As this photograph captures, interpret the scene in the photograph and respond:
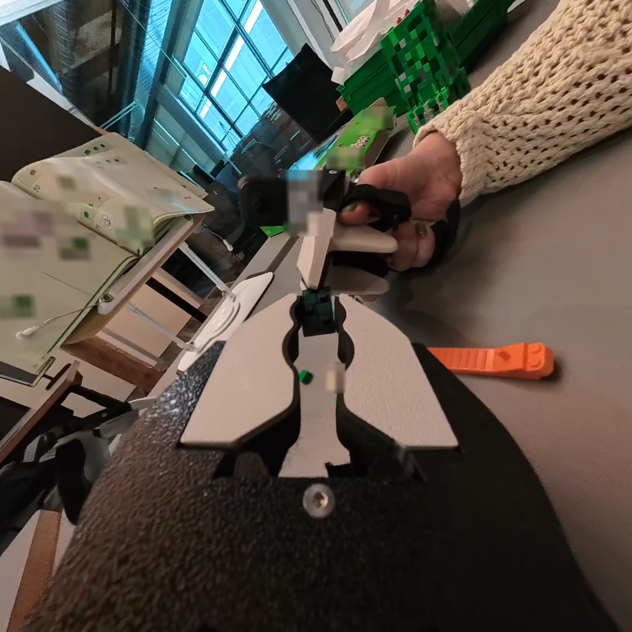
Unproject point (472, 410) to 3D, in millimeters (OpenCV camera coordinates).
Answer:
(42, 25, 71)

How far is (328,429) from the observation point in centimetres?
20.1

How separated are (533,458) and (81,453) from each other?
1.633ft

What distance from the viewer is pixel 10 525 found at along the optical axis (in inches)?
59.91

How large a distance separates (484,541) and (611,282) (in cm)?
17.2

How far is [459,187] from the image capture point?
0.742 ft

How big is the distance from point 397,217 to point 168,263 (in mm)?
4204

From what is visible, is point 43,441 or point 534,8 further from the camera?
point 534,8

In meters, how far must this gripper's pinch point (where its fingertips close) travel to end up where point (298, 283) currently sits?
0.265

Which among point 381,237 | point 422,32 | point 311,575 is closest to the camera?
point 311,575

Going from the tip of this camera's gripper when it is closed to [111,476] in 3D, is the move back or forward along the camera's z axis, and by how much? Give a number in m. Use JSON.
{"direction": "back", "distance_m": 0.088}

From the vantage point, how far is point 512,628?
0.037 metres

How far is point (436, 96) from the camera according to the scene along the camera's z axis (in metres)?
0.375

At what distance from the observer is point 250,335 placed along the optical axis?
97mm

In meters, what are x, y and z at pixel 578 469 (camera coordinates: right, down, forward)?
(0.107, 0.063, 0.108)

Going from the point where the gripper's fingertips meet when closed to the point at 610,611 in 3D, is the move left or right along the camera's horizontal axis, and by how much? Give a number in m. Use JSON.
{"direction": "right", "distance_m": 0.095}

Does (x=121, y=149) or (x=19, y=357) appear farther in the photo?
(x=121, y=149)

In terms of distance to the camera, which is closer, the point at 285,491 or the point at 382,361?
the point at 285,491

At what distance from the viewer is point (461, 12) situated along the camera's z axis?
1.525ft

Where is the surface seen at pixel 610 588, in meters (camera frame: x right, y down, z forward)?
(0.097, 0.090, 0.088)

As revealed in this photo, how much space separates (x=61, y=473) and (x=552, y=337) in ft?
1.723

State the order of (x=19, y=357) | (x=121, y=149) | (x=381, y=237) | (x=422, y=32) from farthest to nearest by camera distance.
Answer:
(x=121, y=149), (x=422, y=32), (x=19, y=357), (x=381, y=237)

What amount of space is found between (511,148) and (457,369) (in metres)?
0.188

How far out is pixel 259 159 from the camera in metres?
3.477

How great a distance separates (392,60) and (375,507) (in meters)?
0.523

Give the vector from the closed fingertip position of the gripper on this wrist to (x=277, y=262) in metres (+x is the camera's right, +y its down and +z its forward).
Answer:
(-0.079, -0.100, 0.395)

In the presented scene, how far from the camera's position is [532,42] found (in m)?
0.200
